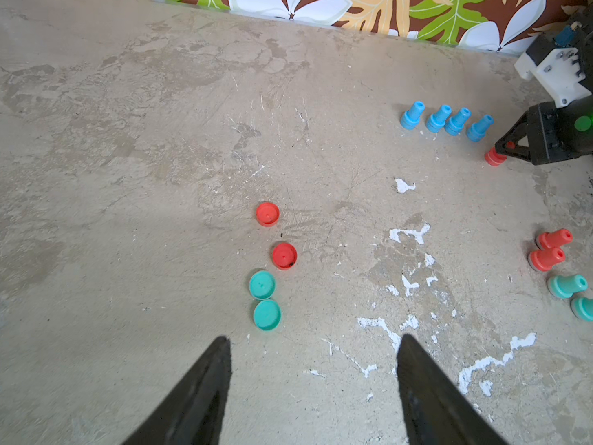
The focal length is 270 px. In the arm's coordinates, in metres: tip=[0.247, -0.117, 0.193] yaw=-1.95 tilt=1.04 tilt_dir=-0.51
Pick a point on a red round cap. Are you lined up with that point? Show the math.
Red round cap: at (284, 255)
Spot straight below the gripper: (271, 367)
Gap right in the picture ≈ 0.005 m
Gap up in the picture ≈ 0.097 m
Picture right, in the arm's axes = (cos(yaw), sin(yaw)) = (cos(-1.95), sin(-1.95)) = (-0.370, -0.929)
Picture up, in the arm's axes = (-sin(yaw), cos(yaw)) = (0.929, -0.370)
Move = gap right * picture right + gap up * picture up = 0.005 * (-0.370, -0.929) + 0.097 * (0.929, -0.370) = (0.088, -0.041) m
New position = tip + move = (0.247, -0.117) + (0.088, -0.041) = (0.335, -0.158) m
Length of the move = sqrt(0.088^2 + (-0.041)^2) = 0.097 m
Lined up (within 0.02 m)? 0.097 >= 0.02, so no
